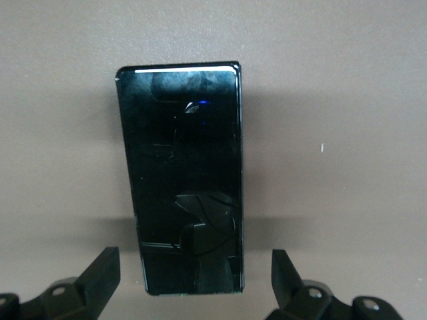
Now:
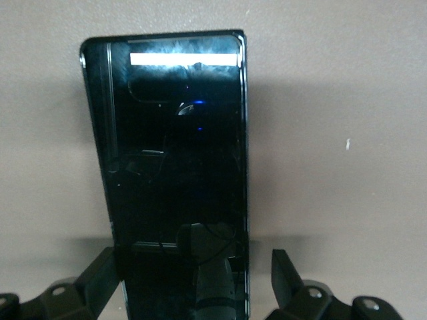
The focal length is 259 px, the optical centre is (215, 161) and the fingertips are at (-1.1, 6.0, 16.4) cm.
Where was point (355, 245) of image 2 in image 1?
[331, 228]
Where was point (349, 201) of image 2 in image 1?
[325, 193]
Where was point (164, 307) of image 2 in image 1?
[174, 277]
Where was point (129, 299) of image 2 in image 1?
[146, 272]
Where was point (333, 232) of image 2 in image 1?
[313, 216]
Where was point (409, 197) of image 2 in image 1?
[373, 190]
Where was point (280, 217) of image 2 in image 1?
[269, 203]
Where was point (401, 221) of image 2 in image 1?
[368, 209]
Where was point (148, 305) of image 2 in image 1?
[161, 277]
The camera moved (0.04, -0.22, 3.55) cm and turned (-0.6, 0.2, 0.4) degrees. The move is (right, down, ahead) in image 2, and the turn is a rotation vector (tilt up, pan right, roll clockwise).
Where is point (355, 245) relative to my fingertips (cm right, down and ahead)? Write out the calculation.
Same point in image 1: (331, 228)
Lens distortion: small
Corrected for the turn = (331, 228) rotated by (0.6, -0.2, -0.4) degrees = (330, 224)
Disparity in x = 330 − 355 = -25 px
Pixels from centre = 330 − 215 = 115 px
Depth = (focal length × move right − pixels from centre × move ahead) ÷ disparity = (259 × 0.04 − 115 × 3.55) ÷ (-25) = (10.36 − 408.25) ÷ (-25) = -397.89 ÷ (-25) = 15.9 cm
Right of the camera ≈ 8.7 cm
Down from the camera ≈ 5.3 cm
From the fingertips = (right, down, depth) − fingertips = (8.7, 5.3, 15.9) − (-1.1, 6.0, 16.4) = (9.8, -0.7, -0.5) cm
If I closed now, would that point be between the fingertips? no
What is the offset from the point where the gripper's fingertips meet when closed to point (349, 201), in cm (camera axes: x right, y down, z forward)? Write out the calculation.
Same point in image 1: (325, 193)
Lens distortion: small
Corrected for the turn = (325, 193) rotated by (0.6, -0.2, -0.4) degrees = (324, 189)
Disparity in x = 324 − 349 = -25 px
Pixels from centre = 324 − 215 = 109 px
Depth = (focal length × move right − pixels from centre × move ahead) ÷ disparity = (259 × 0.04 − 109 × 3.55) ÷ (-25) = (10.36 − 386.95) ÷ (-25) = -376.59 ÷ (-25) = 15.1 cm
Right of the camera = (x − centre x) × depth ÷ focal length = (349 − 215) × 15.1 ÷ 259 = 7.8 cm
Down from the camera = (y − centre y) × depth ÷ focal length = (201 − 161) × 15.1 ÷ 259 = 2.3 cm
From the fingertips = (right, down, depth) − fingertips = (7.8, 2.3, 15.1) − (-1.1, 6.0, 16.4) = (8.9, -3.7, -1.3) cm
If I closed now, would that point be between the fingertips? no
